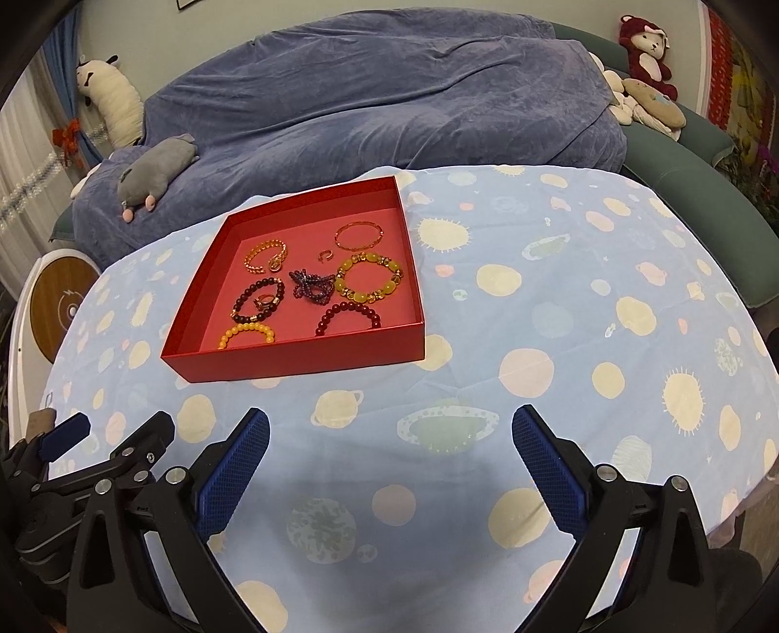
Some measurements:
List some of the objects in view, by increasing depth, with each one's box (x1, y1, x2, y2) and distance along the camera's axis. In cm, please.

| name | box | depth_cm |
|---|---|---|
| dark red bead bracelet | [315, 301, 381, 336] | 28.4 |
| black bead bracelet | [230, 277, 285, 324] | 29.4 |
| gold bangle | [334, 252, 403, 303] | 29.9 |
| black bead bracelet | [289, 269, 335, 305] | 30.7 |
| gold bangle | [244, 240, 288, 274] | 34.3 |
| red box | [161, 177, 425, 383] | 38.8 |

